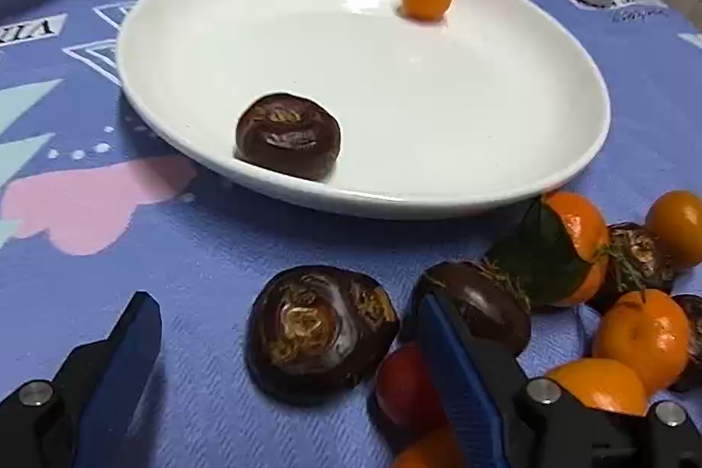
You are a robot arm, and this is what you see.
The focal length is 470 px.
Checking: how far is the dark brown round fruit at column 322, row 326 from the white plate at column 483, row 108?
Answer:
15.7 centimeters
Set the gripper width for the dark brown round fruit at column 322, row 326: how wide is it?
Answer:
4.2 centimeters
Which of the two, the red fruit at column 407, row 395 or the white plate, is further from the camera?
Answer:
the white plate
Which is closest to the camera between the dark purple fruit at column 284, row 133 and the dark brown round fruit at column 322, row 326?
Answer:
the dark brown round fruit
